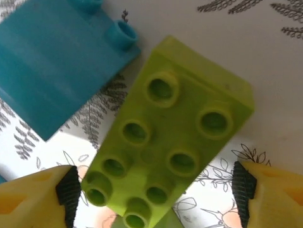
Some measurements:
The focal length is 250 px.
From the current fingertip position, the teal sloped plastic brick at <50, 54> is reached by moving 2.9 centimeters left, 5.0 centimeters up and 0.6 centimeters back.
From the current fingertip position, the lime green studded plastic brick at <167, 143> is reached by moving 0.3 centimeters right, 2.3 centimeters up and 1.1 centimeters back.
